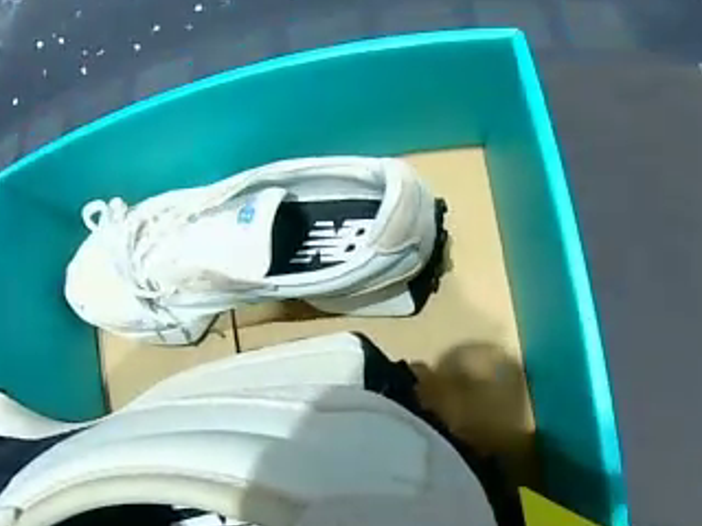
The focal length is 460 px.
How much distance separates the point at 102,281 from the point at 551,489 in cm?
34.8

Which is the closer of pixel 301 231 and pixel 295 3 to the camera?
pixel 301 231

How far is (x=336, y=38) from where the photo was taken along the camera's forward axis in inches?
16.22

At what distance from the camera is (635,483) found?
28.4 cm

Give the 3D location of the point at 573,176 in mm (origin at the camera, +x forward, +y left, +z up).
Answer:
(348, -178, 76)

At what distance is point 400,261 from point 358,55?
118 millimetres

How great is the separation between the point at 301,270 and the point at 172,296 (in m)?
0.087

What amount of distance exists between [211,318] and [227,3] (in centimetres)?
33.9

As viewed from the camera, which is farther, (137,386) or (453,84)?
(137,386)

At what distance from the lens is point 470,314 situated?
1.071 ft

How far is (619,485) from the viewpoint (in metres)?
0.170

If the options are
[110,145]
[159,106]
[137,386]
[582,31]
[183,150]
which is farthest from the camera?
[582,31]

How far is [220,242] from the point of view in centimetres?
26.1

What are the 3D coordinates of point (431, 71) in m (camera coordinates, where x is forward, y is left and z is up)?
(0.255, -0.040, 0.113)

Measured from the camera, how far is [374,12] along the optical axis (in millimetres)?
414

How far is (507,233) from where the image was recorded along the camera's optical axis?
0.312 m

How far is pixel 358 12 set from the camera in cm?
41.6

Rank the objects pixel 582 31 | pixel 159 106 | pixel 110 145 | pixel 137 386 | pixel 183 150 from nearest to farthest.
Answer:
pixel 159 106 < pixel 110 145 < pixel 183 150 < pixel 137 386 < pixel 582 31

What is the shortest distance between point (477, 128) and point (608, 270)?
15.3 centimetres

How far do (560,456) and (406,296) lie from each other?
14.5 cm

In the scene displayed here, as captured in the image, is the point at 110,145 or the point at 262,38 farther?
the point at 262,38

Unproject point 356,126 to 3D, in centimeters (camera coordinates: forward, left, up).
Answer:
(31.0, 0.0, 9.3)

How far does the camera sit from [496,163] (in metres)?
0.310
